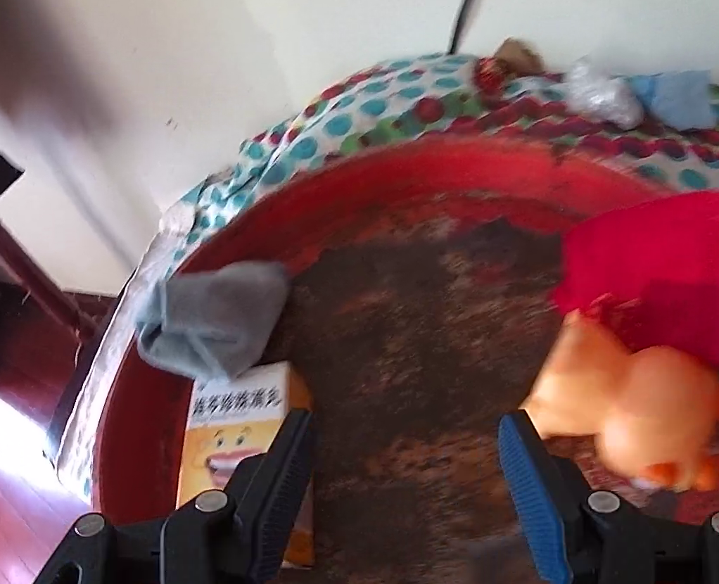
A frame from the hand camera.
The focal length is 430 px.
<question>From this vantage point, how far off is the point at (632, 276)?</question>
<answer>Approximately 0.149 meters.</answer>
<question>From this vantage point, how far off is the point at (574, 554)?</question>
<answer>Approximately 0.060 meters.</answer>
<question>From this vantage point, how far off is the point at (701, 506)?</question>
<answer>Approximately 0.115 meters.</answer>
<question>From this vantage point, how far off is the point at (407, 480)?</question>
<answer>Approximately 0.167 meters.</answer>
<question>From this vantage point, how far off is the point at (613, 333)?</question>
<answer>Approximately 0.153 meters.</answer>
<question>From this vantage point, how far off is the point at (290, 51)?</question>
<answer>Approximately 0.457 meters.</answer>
